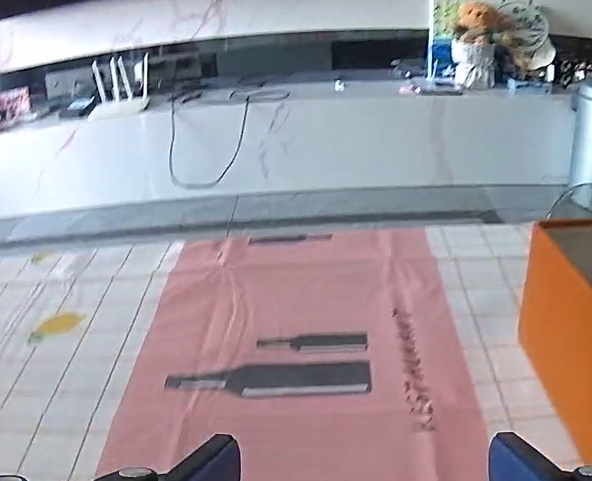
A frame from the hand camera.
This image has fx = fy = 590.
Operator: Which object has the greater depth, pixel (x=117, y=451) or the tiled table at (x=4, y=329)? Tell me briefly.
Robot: The tiled table at (x=4, y=329), I'd say.
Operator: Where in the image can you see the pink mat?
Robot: (x=314, y=377)
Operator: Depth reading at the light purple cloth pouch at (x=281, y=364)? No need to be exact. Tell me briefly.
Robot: I don't see the light purple cloth pouch anywhere in the frame.
